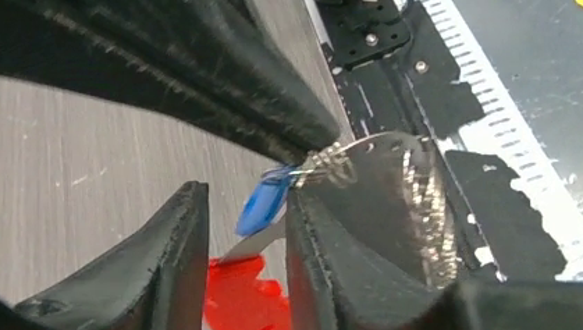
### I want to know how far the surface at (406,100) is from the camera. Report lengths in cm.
52.3 cm

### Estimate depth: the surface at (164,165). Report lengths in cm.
56.2 cm

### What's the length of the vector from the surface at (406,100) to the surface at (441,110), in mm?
32 mm

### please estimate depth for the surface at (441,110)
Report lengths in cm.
50.7 cm

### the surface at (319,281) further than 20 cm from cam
nope

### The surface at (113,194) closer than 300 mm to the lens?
nope

